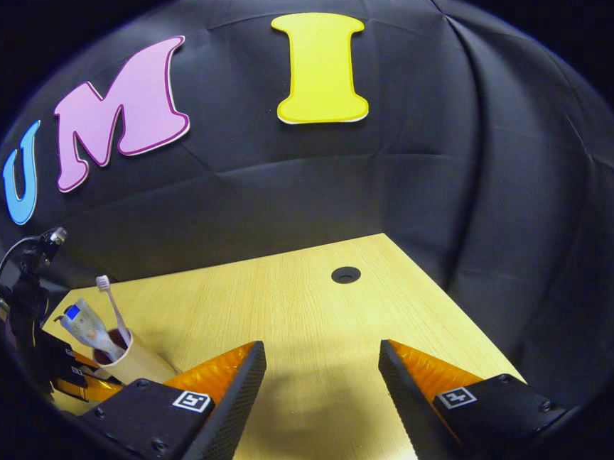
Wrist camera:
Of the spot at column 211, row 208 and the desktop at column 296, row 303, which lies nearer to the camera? The desktop at column 296, row 303
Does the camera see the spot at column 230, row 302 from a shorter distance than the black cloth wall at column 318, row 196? Yes
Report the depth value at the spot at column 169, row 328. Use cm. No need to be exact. Approximately 30 cm
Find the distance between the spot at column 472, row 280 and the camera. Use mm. Approximately 431 mm
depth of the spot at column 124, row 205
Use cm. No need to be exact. Approximately 36 cm
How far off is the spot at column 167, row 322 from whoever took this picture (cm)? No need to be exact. Approximately 32 cm
